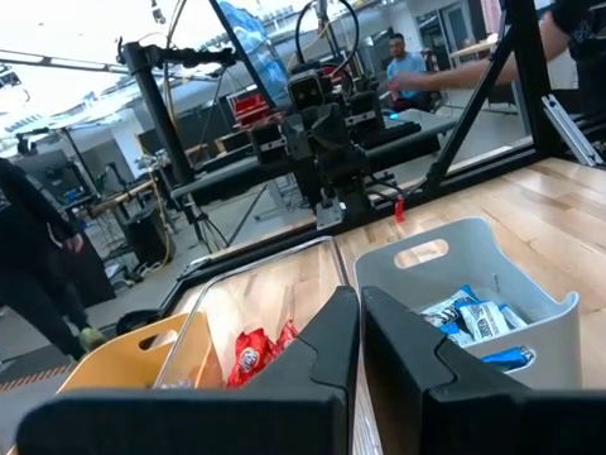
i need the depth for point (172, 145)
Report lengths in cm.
116.3 cm
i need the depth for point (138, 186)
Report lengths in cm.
476.1 cm
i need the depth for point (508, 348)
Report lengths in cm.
24.1 cm
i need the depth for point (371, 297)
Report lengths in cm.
9.5 cm
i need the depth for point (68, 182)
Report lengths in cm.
448.9 cm
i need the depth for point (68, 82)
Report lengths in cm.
434.8 cm
